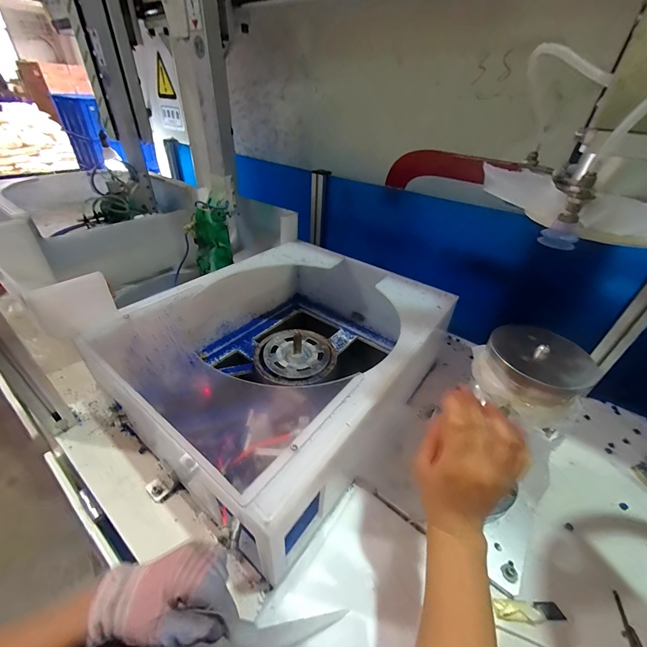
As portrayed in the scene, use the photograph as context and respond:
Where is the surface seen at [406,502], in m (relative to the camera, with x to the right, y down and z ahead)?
(0.130, 0.279, 0.473)

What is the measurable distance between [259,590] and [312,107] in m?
1.213

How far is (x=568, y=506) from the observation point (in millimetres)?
494

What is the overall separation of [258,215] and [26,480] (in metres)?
1.622

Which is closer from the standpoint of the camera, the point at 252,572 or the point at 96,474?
the point at 252,572

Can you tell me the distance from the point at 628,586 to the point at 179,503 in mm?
646

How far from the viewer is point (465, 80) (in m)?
0.718

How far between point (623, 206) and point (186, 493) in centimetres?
60.9

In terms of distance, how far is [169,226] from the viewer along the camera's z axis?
1.084 meters

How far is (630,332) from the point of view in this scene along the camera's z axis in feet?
1.953

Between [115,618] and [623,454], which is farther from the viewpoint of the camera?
[623,454]

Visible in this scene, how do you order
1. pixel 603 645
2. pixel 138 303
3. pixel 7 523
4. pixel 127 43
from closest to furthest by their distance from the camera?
pixel 603 645 → pixel 138 303 → pixel 127 43 → pixel 7 523

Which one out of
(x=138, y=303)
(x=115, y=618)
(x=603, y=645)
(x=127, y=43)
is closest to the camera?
(x=115, y=618)

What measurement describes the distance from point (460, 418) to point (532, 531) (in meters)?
0.318

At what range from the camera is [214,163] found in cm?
77.6

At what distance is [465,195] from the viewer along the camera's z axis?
797 mm

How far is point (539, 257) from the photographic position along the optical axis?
0.780 meters

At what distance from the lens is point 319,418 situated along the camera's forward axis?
0.382 m

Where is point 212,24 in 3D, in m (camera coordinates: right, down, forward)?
(-0.233, -0.629, 0.638)

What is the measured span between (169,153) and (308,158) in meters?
0.620

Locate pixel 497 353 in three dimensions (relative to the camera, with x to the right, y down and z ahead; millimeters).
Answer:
(202, 35, 352)

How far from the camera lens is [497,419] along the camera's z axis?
0.301 metres

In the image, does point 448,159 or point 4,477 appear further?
point 4,477
